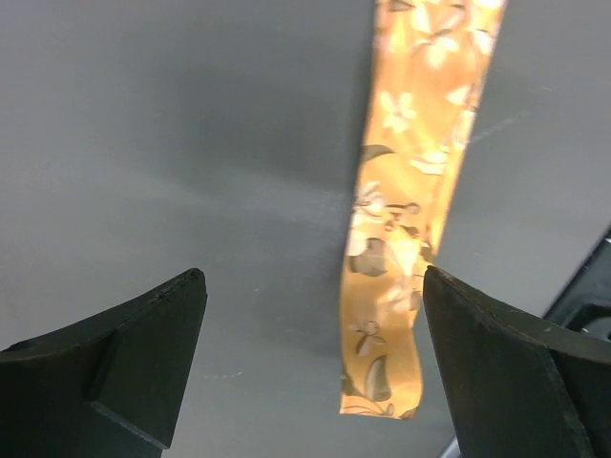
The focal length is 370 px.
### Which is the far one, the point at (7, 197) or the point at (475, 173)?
point at (7, 197)

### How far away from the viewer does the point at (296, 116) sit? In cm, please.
15.0

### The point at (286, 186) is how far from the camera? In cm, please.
16.7

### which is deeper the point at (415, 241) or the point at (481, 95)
point at (415, 241)

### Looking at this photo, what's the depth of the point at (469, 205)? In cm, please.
16.1

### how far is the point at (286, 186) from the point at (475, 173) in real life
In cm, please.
8.0

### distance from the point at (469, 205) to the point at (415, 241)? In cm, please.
2.8

